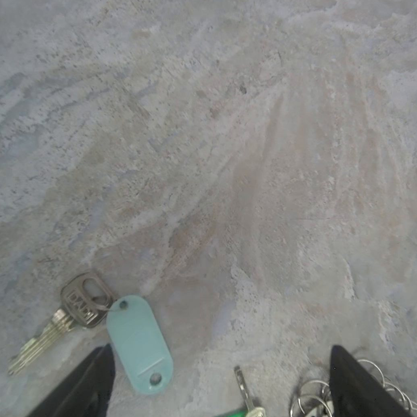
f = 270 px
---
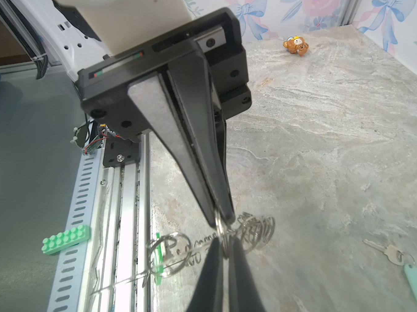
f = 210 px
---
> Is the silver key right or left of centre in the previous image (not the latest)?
left
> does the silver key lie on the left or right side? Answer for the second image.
right
